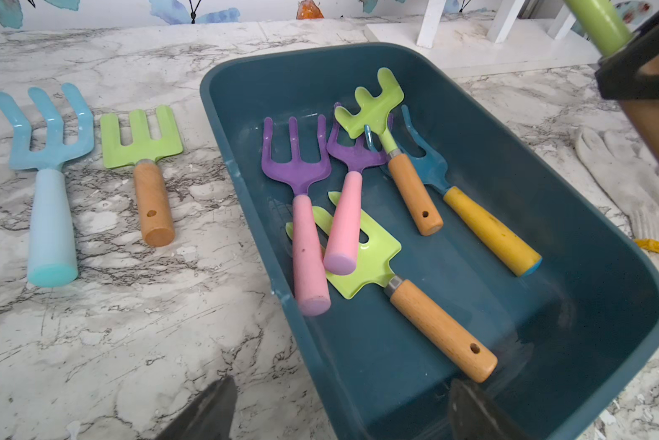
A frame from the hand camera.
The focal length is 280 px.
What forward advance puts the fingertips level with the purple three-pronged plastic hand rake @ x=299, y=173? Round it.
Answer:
21 cm
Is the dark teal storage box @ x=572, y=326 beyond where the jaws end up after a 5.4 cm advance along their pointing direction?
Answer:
yes
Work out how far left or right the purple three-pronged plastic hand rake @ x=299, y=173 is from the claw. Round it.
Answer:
left by 4 cm
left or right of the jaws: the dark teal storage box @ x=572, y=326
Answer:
right
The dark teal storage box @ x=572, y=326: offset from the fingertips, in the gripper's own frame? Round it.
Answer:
right by 19 cm; down by 8 cm; forward by 11 cm
